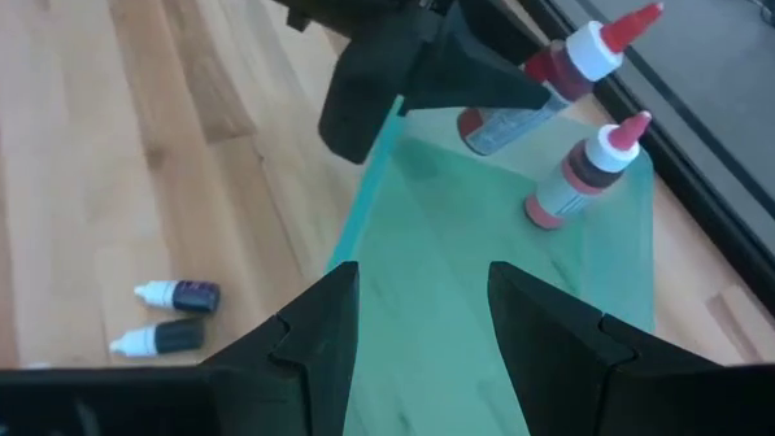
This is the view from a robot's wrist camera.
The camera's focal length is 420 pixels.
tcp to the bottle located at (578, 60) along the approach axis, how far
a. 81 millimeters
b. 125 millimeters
b. 125 millimeters

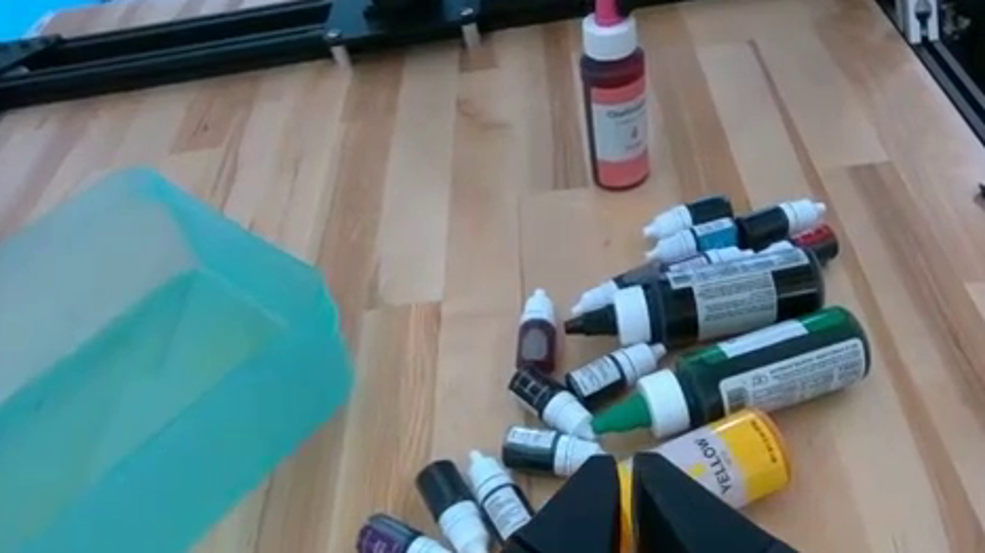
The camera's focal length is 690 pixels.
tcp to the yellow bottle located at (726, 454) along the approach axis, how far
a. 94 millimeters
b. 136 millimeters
b. 136 millimeters

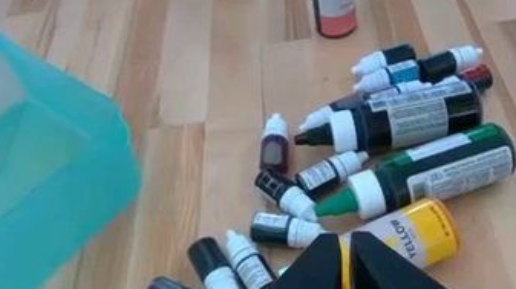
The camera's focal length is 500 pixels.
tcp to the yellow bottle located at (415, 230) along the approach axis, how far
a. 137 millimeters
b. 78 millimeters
a. 137 millimeters

